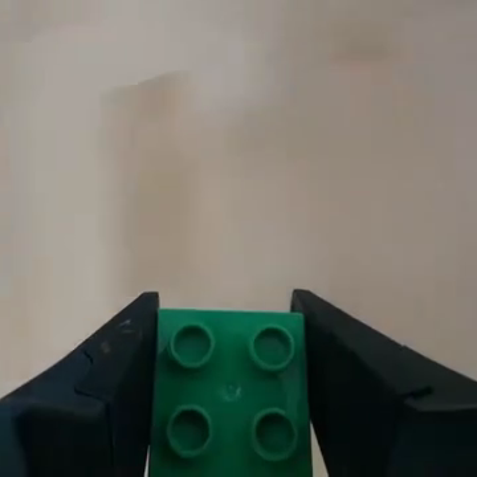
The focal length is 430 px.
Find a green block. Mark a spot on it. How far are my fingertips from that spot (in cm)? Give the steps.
Where the fingertips would meet: at (223, 317), depth ≈ 11.0 cm
Green block: at (231, 415), depth ≈ 8.7 cm
Ahead = object depth - fingertip depth = 8.7 - 11.0 = -2.3 cm
Right of the fingertips ≈ 0.0 cm
Down from the fingertips ≈ 1.6 cm
Straight-line distance = sqrt(ahead^2 + right^2 + down^2) = sqrt((-2.3)^2 + 0.0^2 + 1.6^2) = 2.8 cm
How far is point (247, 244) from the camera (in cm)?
19.1
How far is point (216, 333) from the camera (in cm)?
9.2
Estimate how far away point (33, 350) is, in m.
0.21
